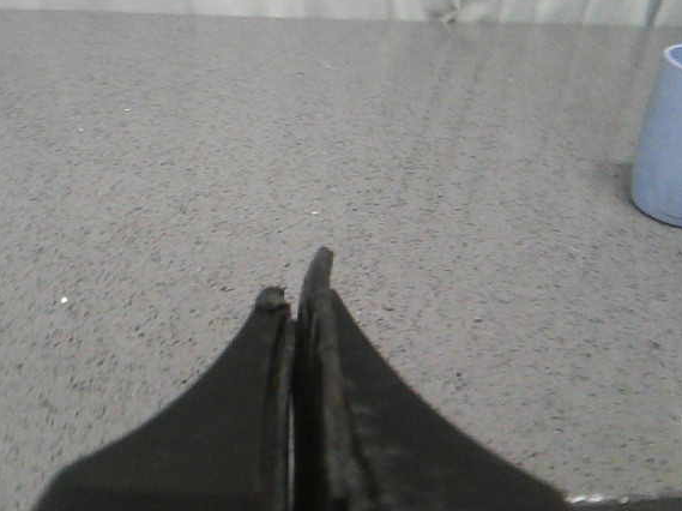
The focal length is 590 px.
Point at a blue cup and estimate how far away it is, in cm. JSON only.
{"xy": [659, 169], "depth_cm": 38.8}
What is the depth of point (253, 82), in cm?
57.5
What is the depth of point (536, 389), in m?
0.277
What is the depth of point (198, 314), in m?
0.306
